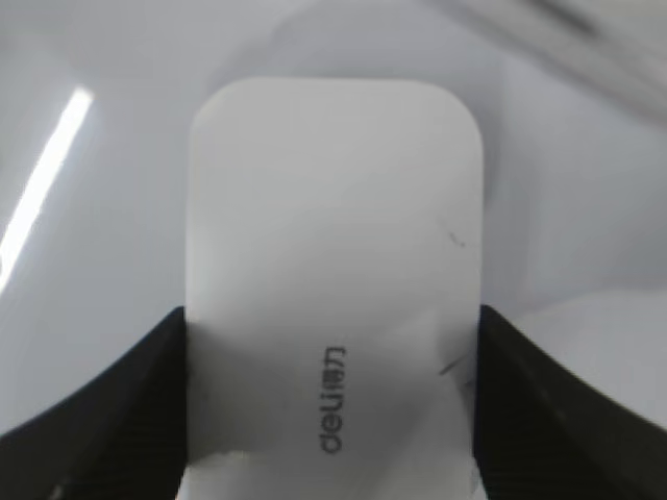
The distance of the eraser at x=334, y=272 from pixel x=450, y=156 is about three centimetres.
The eraser at x=334, y=272 sits ten centimetres from the camera.
The estimated distance from pixel x=117, y=20 to pixel x=269, y=30 is four centimetres.
The direct distance between pixel x=65, y=65 and pixel x=404, y=378 works out to eleven centimetres.
The front-to-back separation from pixel x=404, y=378 back to pixel x=504, y=285 is two centimetres.
